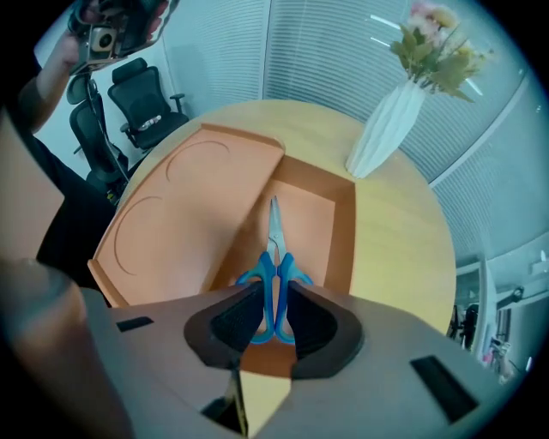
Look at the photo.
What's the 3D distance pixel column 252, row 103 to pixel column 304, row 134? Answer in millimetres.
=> They're about 274 mm apart.
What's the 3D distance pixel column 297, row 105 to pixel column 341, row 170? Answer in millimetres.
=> They're about 374 mm apart.
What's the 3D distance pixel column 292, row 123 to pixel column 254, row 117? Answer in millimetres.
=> They're about 115 mm apart.
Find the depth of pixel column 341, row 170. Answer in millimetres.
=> It's 252 mm away.
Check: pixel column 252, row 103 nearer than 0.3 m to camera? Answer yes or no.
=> no
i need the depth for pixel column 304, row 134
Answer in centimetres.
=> About 30.4 cm from the camera.
